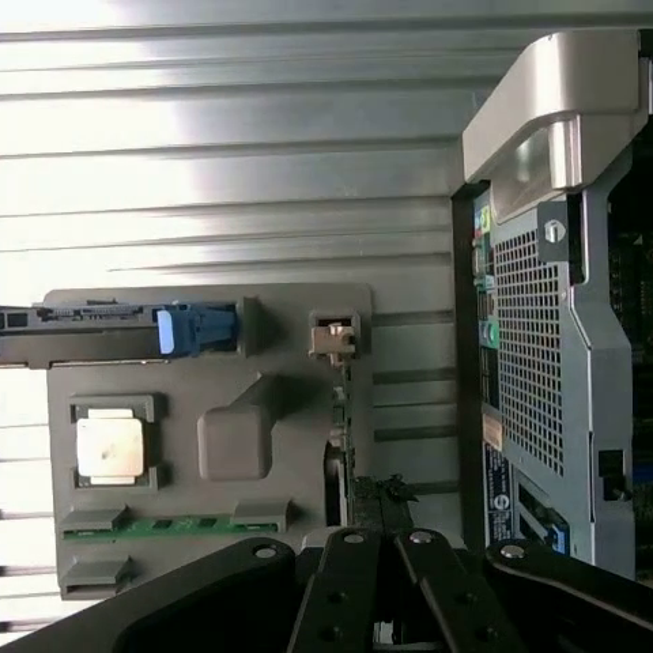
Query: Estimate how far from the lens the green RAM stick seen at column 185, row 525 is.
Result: The green RAM stick seen at column 185, row 525 sits about 0.35 metres away.
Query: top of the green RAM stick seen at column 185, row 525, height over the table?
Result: It reaches 0.03 metres.
